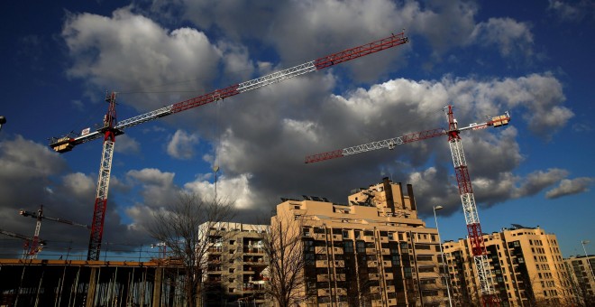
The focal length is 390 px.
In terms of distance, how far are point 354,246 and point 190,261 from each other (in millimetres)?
56840

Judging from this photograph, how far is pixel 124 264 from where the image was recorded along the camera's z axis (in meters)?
33.8

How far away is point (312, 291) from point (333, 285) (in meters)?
11.5

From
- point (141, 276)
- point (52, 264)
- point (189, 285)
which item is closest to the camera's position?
point (189, 285)

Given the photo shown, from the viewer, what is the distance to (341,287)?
7331 cm

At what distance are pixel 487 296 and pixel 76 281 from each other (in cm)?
7585

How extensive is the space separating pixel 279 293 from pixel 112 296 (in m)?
14.7

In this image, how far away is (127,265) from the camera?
3394 cm

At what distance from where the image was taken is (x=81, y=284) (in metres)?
39.7

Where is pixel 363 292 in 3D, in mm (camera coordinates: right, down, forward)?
(12635, 26387, 73750)

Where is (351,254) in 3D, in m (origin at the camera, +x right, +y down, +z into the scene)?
(10.85, 20.34, 78.25)

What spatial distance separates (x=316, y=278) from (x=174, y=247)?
159 feet

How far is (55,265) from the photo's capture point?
103 ft

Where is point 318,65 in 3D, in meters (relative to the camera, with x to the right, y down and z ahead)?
(3.81, -15.81, 69.56)

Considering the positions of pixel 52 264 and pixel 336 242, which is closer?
pixel 52 264

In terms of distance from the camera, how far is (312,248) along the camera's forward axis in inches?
2899

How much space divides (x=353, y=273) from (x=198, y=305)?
46076 millimetres

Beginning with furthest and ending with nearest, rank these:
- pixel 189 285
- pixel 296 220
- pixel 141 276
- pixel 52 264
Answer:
1. pixel 296 220
2. pixel 141 276
3. pixel 52 264
4. pixel 189 285

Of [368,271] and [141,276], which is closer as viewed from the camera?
[141,276]

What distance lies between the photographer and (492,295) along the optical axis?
79562 mm

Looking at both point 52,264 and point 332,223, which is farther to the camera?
point 332,223

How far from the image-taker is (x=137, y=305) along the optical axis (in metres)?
37.7

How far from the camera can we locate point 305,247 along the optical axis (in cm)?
7119
